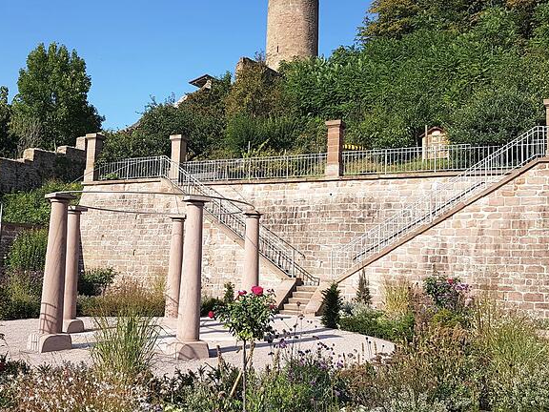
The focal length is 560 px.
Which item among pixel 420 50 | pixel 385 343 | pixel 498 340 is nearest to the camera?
pixel 498 340

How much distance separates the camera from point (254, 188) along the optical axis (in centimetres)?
1922

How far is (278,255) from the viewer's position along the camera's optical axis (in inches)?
717

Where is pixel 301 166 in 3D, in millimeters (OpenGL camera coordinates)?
(932, 1365, -19483)

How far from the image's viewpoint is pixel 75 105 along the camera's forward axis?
3114 cm

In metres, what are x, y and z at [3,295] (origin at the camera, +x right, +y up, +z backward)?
(-6.57, -2.16, -13.43)

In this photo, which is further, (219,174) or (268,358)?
(219,174)

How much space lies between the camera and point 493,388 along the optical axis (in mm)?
6091

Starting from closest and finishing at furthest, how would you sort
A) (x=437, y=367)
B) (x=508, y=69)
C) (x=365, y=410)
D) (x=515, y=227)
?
(x=365, y=410) → (x=437, y=367) → (x=515, y=227) → (x=508, y=69)

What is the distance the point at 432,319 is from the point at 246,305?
16.5 ft

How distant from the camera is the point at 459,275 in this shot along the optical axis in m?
14.8

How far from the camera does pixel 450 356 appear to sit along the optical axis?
648 centimetres

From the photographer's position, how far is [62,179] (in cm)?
2522

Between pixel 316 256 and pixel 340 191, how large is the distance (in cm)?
218

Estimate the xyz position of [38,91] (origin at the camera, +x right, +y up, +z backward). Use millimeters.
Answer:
(-12894, 6278, -30355)

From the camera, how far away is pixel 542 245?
1427 cm

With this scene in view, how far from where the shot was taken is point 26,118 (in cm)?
2835

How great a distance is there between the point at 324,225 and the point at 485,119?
703 cm

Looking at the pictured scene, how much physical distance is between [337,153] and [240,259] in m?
4.58

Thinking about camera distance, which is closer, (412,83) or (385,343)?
(385,343)

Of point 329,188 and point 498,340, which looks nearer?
point 498,340

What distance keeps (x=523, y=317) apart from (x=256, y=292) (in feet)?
16.8

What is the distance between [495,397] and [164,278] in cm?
1327
